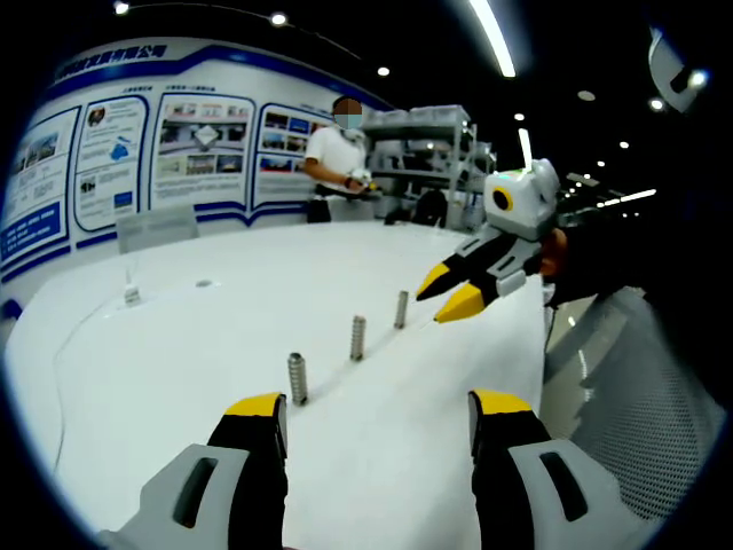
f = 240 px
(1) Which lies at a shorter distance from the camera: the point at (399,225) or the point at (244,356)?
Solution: The point at (244,356).
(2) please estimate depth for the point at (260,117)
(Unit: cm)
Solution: 175 cm.
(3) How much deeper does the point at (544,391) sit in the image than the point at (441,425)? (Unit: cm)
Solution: 8 cm.
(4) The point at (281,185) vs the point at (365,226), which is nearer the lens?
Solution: The point at (365,226).
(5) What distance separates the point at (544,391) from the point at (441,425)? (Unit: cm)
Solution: 21 cm.
